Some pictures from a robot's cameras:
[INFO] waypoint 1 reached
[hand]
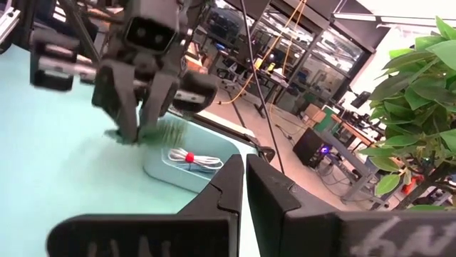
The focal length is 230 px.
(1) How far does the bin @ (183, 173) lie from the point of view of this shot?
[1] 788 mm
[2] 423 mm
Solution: [2] 423 mm
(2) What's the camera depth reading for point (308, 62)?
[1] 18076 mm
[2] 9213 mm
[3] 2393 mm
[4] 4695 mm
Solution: [4] 4695 mm
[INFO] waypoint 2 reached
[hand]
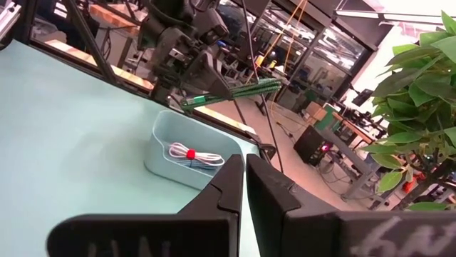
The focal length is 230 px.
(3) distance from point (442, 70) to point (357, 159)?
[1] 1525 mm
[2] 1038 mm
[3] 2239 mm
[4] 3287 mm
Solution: [4] 3287 mm
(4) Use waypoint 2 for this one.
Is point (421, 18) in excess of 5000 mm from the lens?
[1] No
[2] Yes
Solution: [1] No
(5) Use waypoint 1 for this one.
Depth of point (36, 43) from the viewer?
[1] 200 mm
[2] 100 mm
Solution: [1] 200 mm
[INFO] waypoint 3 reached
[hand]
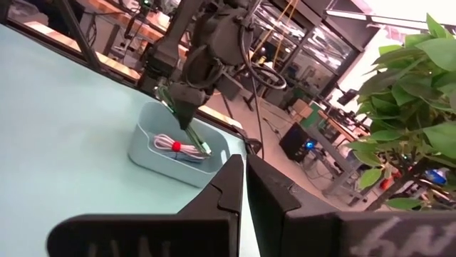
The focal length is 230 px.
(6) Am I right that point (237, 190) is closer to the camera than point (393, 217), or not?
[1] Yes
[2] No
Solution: [2] No
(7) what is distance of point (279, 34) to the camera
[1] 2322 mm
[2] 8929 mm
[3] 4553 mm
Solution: [3] 4553 mm
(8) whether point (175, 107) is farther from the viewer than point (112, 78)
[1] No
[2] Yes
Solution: [1] No
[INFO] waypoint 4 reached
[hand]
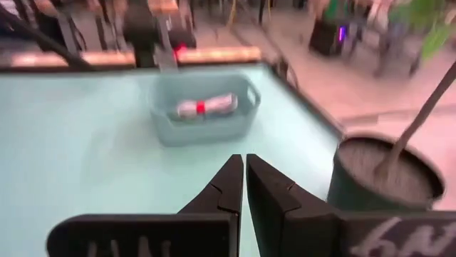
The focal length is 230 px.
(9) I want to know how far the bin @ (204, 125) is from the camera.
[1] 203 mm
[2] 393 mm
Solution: [2] 393 mm
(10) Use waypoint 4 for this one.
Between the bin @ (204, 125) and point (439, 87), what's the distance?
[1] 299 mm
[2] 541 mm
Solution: [1] 299 mm
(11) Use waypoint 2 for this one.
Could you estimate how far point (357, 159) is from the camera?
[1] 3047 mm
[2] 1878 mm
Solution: [1] 3047 mm
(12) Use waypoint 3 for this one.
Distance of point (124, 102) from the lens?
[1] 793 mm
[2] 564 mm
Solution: [2] 564 mm
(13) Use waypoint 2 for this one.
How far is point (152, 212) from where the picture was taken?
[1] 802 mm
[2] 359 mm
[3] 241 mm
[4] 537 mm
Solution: [2] 359 mm
